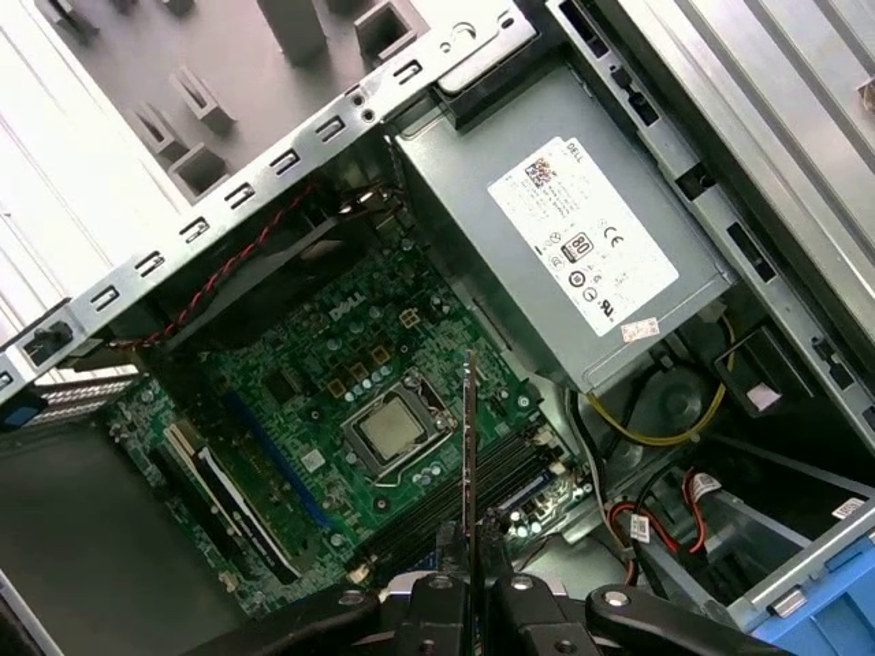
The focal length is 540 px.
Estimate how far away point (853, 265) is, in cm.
20.6
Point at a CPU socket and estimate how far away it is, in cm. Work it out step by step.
Location: (405, 422)
Opposite edges: (360, 457), (438, 395)
Apparent span = sqrt((438 - 360)**2 + (457 - 395)**2) = 100 px
Actual span ~ 6.6 cm
Distance from the camera = focal length * actual span / apparent span = 540 * 6.6 / 100 = 35.6 cm
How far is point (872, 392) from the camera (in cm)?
21.3
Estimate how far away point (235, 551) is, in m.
0.362
